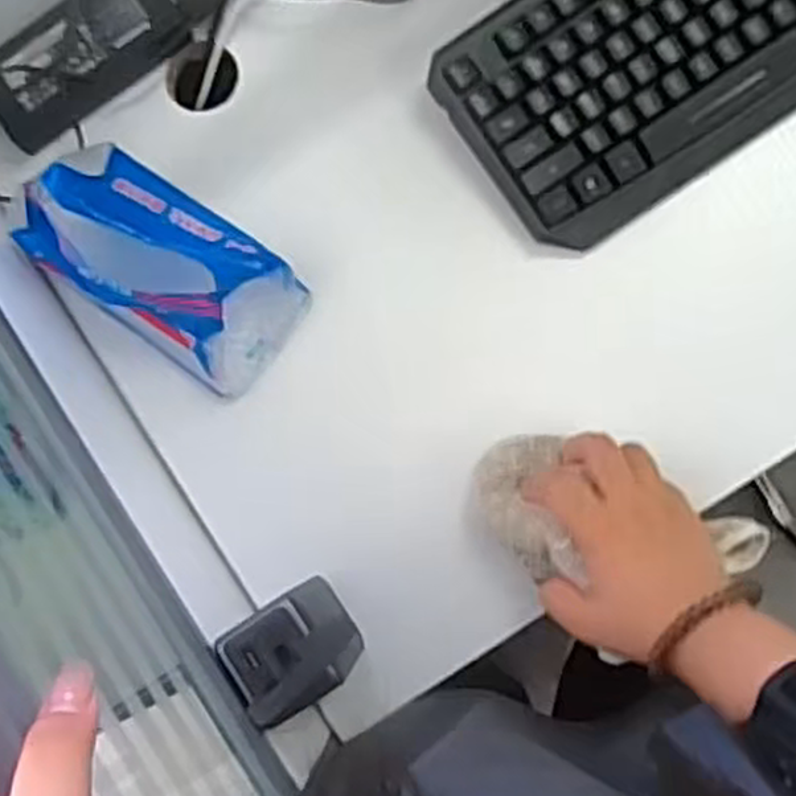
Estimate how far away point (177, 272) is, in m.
0.592
